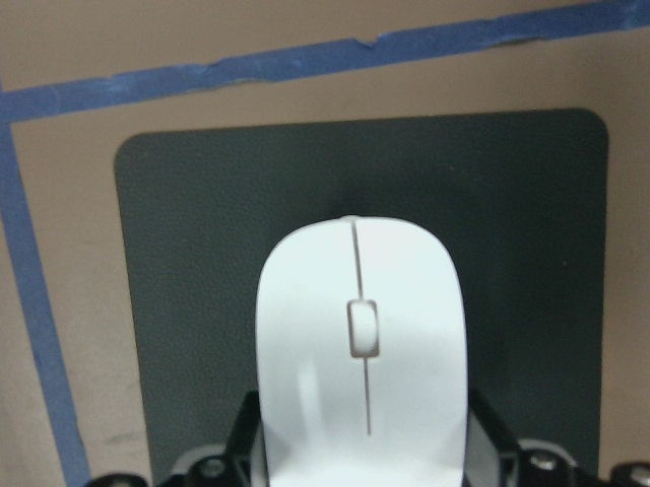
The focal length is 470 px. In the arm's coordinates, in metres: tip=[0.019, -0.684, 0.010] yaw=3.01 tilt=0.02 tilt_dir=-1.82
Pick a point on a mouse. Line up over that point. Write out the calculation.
Mouse: pixel (362, 347)
Where the gripper would land: (363, 416)
Offset right in the picture ≈ -0.002 m
Offset up in the picture ≈ 0.033 m
Picture right, in the arm's axes = (cos(yaw), sin(yaw)) = (cos(3.01), sin(3.01)) = (-0.991, 0.131)
Picture up, in the arm's axes = (-sin(yaw), cos(yaw)) = (-0.131, -0.991)
Move = offset right × picture right + offset up × picture up = -0.002 × (-0.991, 0.131) + 0.033 × (-0.131, -0.991) = (-0.002, -0.033) m
New position = tip + move = (0.019, -0.684) + (-0.002, -0.033) = (0.017, -0.717) m
Length of the move = √((-0.002)² + (-0.033)²) = 0.033 m
Lined up before the move (within 0.02 m)? 0.033 ≥ 0.02, so no
